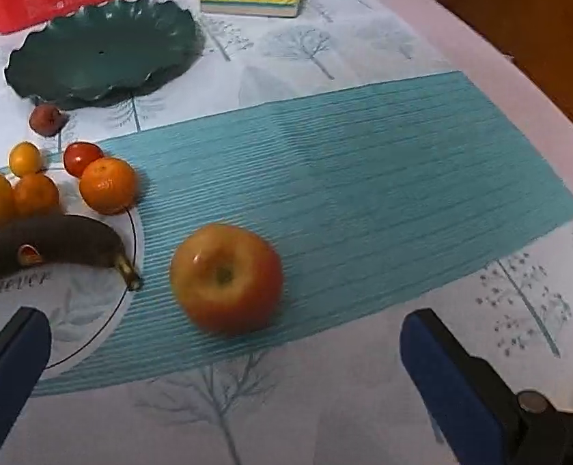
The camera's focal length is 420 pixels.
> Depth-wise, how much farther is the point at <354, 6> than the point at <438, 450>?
31.7 cm
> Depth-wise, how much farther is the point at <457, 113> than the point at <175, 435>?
18.6 cm
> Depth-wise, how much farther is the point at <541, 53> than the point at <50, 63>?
111.8 cm
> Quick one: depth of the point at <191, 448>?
22.0 cm
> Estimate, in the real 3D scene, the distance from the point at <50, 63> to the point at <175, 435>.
45.1 cm
